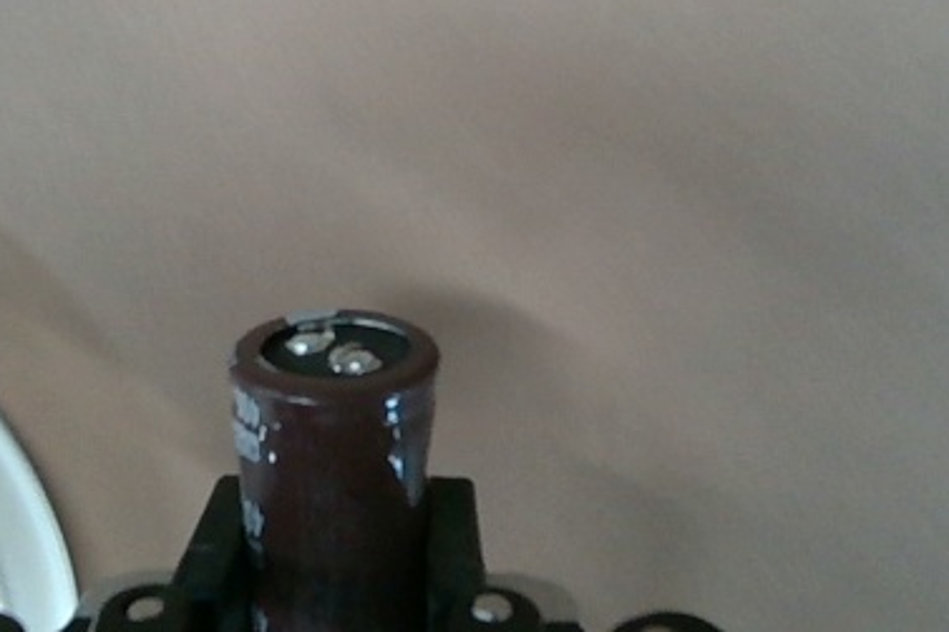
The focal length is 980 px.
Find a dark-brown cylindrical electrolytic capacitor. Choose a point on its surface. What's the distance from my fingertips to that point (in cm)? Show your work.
Where the fingertips would meet: pixel (342, 568), depth ~ 16.4 cm
Dark-brown cylindrical electrolytic capacitor: pixel (333, 555), depth ~ 13.1 cm
Ahead = object depth - fingertip depth = 13.1 - 16.4 = -3.3 cm
Right of the fingertips ~ 0.1 cm
Down from the fingertips ~ -1.5 cm
Distance = sqrt(ahead**2 + right**2 + down**2) = sqrt((-3.3)**2 + 0.1**2 + (-1.5)**2) = 3.6 cm
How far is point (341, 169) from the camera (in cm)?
17.4
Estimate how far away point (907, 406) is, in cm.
16.6
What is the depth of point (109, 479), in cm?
20.3
